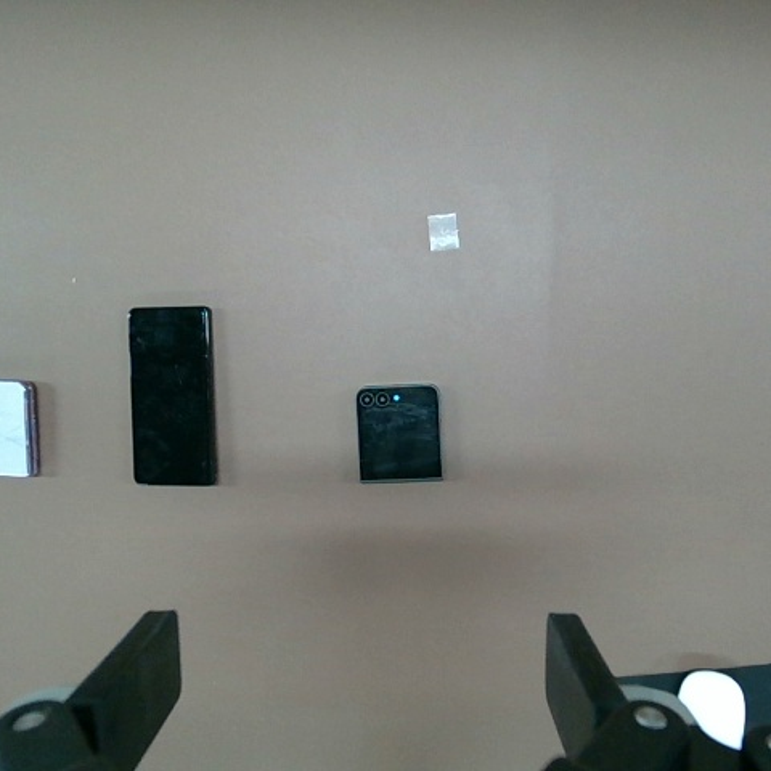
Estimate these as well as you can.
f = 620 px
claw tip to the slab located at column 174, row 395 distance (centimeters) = 43.5
